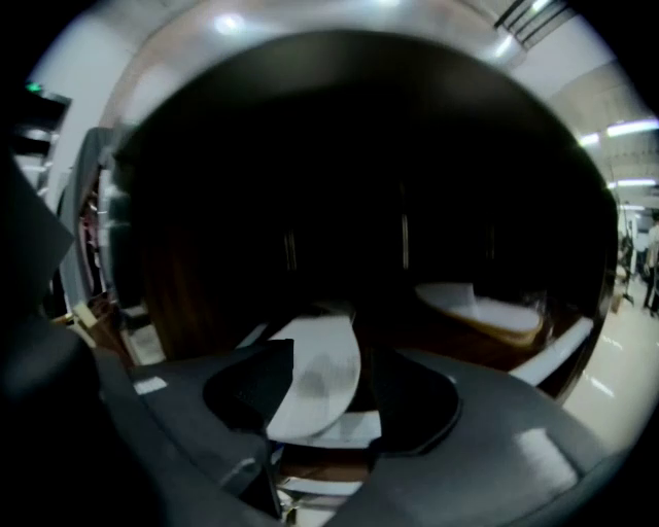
The spot at pixel [460, 286] or the spot at pixel [467, 320]: which one is farther away from the camera?
spot at pixel [460, 286]
The spot at pixel [428, 304] is how far from the camera in m?
0.271
For this image, determine the depth of the spot at pixel [422, 287]. Use m.
0.310
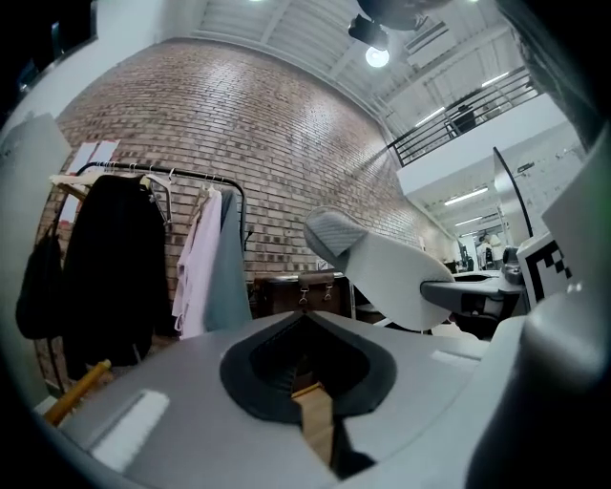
The spot at pixel [246, 117] or the spot at pixel [193, 300]: which one is farther away from the camera?
spot at pixel [246, 117]
The spot at pixel [361, 300] is how far from the camera in m?
1.013
For this image, determine the depth of the spot at pixel [312, 201]. Use m.
1.185
